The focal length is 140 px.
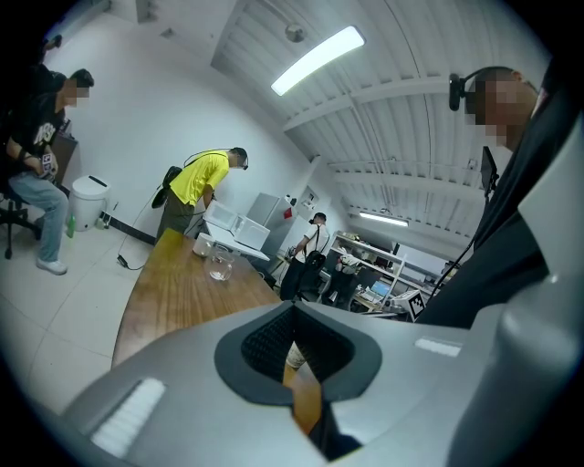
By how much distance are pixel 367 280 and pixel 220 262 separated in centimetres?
284.5

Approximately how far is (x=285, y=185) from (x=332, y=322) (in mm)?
2590

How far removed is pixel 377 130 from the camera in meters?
1.46

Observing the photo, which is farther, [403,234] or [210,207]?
[403,234]

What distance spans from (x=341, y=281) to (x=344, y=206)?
8.571ft

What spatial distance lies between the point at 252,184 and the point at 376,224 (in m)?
3.49

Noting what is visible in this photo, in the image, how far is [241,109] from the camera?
1.65 metres

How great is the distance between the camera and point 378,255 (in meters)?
3.33

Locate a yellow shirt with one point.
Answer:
(201, 181)

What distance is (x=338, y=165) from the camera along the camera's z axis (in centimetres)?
268.2

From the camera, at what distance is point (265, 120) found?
1937 millimetres

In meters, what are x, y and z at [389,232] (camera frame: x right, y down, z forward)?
(2.698, 0.010, 3.314)

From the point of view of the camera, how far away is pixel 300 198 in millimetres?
2552

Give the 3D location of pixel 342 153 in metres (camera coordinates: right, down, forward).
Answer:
(0.967, -1.464, 2.284)

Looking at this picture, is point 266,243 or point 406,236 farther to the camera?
point 406,236

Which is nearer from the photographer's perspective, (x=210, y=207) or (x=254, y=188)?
(x=210, y=207)

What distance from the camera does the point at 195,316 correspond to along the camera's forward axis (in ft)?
0.92

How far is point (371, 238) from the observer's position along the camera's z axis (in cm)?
415.8
